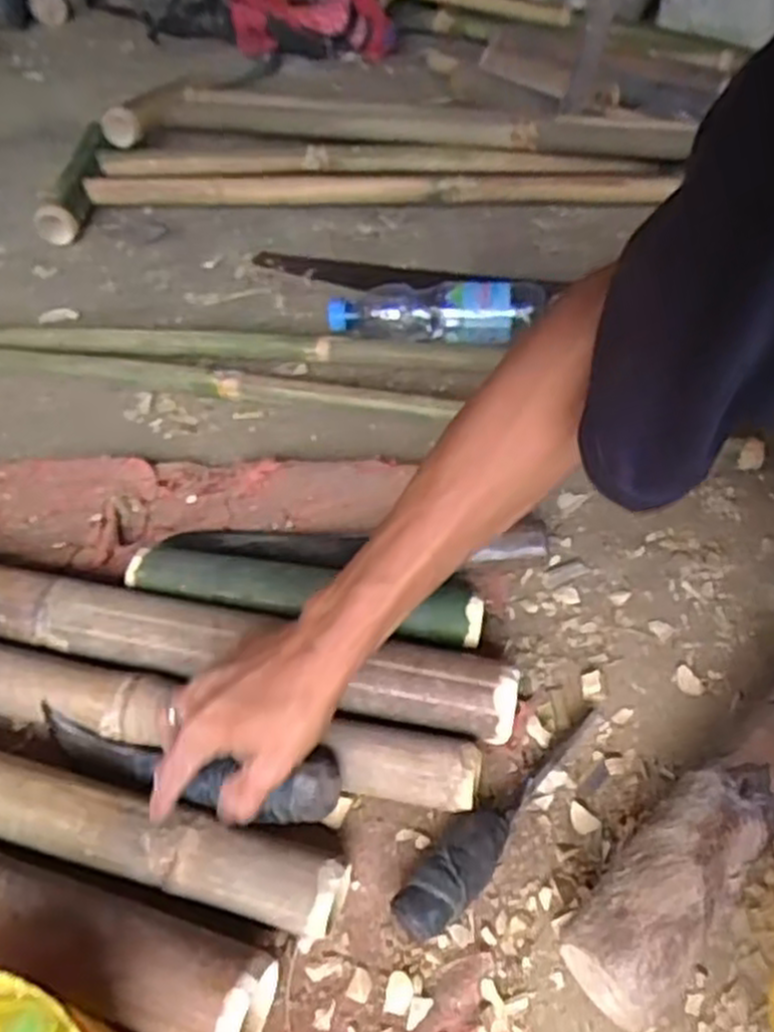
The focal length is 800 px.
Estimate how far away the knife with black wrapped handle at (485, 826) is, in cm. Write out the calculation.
Edge pixels: (596, 707), (410, 938)
Real size: about 20.0 cm
Apparent size = sqrt((596 - 410)^2 + (938 - 707)^2) = 297 px
Distance = focal length * real size / apparent size = 800 * 20.0 / 297 = 53.9 cm
